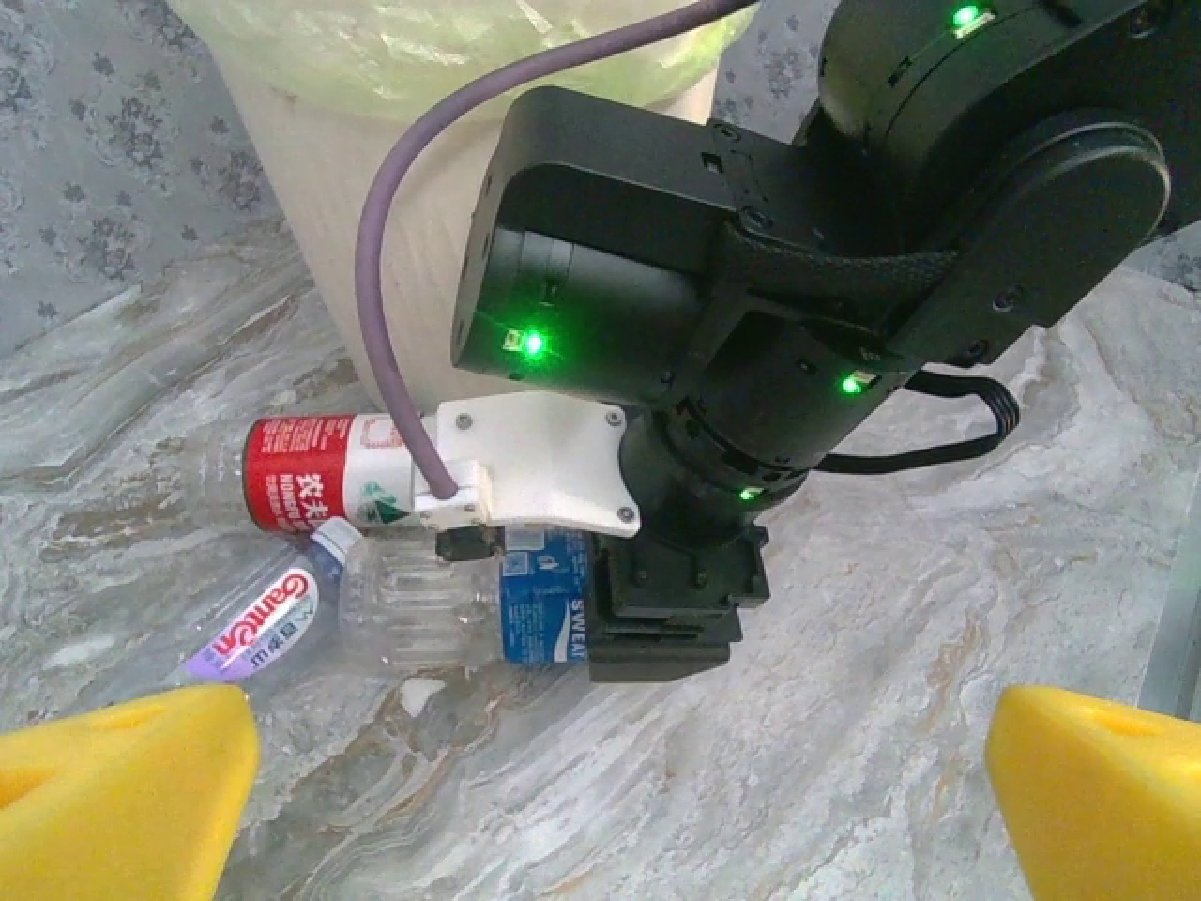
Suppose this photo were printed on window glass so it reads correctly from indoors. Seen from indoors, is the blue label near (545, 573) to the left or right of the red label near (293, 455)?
right
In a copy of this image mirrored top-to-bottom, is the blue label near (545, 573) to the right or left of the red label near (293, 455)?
right
